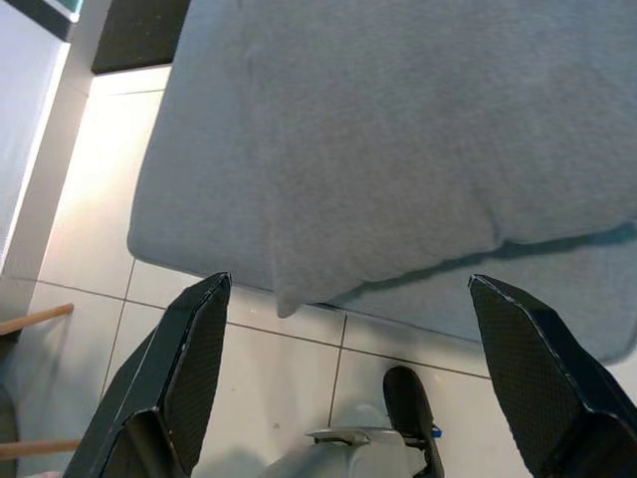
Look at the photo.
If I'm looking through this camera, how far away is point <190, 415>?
7.8 cm.
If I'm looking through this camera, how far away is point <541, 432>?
7.9 cm.
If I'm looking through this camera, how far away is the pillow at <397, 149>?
23.2 cm.
